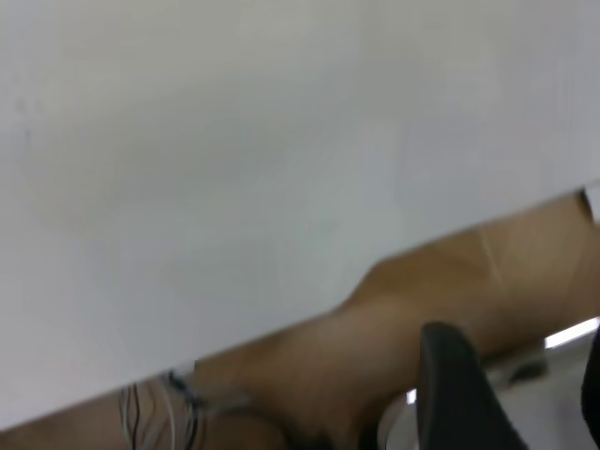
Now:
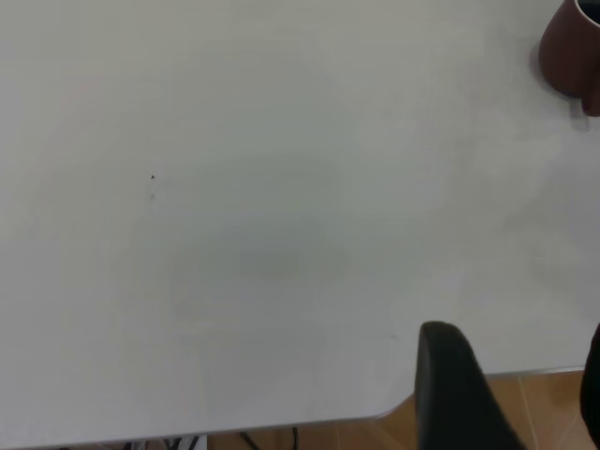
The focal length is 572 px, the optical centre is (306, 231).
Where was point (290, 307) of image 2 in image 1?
[216, 221]
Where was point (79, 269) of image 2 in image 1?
out of view
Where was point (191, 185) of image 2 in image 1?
[66, 106]
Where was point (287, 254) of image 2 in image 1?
[198, 163]
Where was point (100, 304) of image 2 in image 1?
[8, 267]
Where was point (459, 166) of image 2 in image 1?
[365, 13]
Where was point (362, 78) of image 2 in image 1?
out of view
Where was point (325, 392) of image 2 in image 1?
[274, 298]
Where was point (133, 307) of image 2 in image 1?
[45, 263]
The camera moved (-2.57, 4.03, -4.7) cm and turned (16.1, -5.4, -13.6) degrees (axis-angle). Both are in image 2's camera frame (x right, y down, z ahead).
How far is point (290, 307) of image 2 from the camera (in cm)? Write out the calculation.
In image 1: (216, 221)
Lens distortion: small
With the camera's turn undone = (216, 221) rotated by (-16.1, 5.4, 13.6) degrees = (254, 368)
Shift in y = 368 − 307 = 61 px
Pixels from centre = 368 − 231 = 137 px
Depth = (focal length × move down − pixels from centre × move ahead) ÷ shift = (572 × 4.03 − 137 × (-4.7)) ÷ 61 = (2305.16 − (-643.9)) ÷ 61 = 2949.06 ÷ 61 = 48.3 cm
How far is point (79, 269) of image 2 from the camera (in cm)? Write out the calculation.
In image 1: out of view, so can't triangulate
Estimated depth ≈ 50.6 cm
